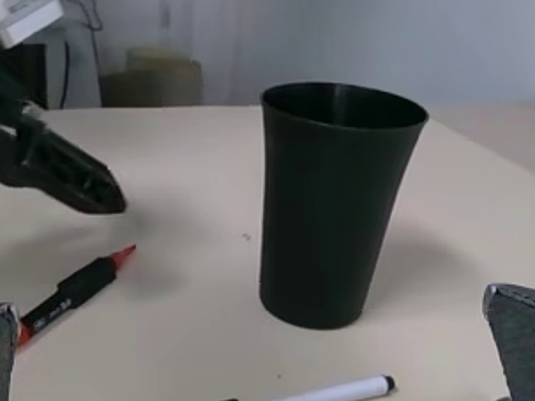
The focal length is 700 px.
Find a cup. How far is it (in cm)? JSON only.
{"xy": [320, 202], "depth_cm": 32.7}
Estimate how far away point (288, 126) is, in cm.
31.5
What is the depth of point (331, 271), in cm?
35.0
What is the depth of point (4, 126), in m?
0.33
